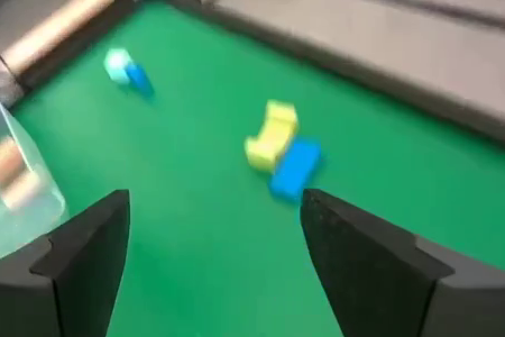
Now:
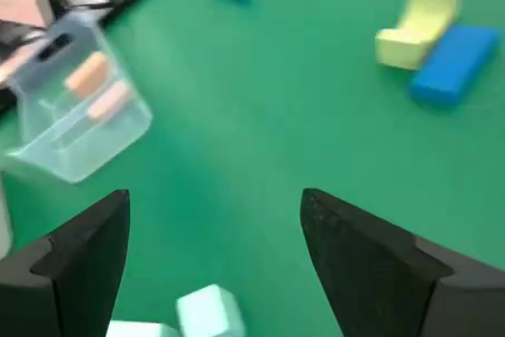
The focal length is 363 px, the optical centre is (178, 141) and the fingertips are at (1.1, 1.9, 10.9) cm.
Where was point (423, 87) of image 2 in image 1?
[279, 187]
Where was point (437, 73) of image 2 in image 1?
[287, 177]
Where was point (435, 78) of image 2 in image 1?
[286, 180]
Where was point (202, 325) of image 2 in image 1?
out of view
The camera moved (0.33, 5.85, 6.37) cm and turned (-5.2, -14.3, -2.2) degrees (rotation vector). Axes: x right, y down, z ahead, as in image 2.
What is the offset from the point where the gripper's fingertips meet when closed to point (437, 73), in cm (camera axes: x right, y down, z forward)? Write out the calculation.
Same point in image 1: (287, 177)
Lens distortion: small
With the camera's turn undone = (287, 177) rotated by (5.2, 14.3, 2.2) degrees = (394, 153)
Parallax in y = 153 − 73 = 80 px
Pixels from centre = 153 − 141 = 12 px
Depth = (focal length × move down − pixels from centre × move ahead) / parallax = (363 × 5.85 − 12 × 6.37) / 80 = (2123.55 − 76.44) / 80 = 2047.11 / 80 = 25.6 cm
Right of the camera ≈ 18.5 cm
Down from the camera ≈ -4.8 cm
From the fingertips = (right, down, depth) − fingertips = (18.5, -4.8, 25.6) − (1.1, 1.9, 10.9) = (17.4, -6.7, 14.7) cm
Between the fingers? no
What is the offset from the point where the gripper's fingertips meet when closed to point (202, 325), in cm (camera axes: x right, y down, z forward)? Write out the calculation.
Same point in image 1: out of view, so can't triangulate
Depth by eye ≈ 21.8 cm
Right of the camera = (x − centre x) × depth / focal length = (202 − 178) × 21.8 / 363 = 1.4 cm
Down from the camera = (y − centre y) × depth / focal length = (325 − 141) × 21.8 / 363 = 11.1 cm
From the fingertips = (right, down, depth) − fingertips = (1.4, 11.1, 21.8) − (1.1, 1.9, 10.9) = (0.3, 9.2, 10.9) cm
Between the fingers? no
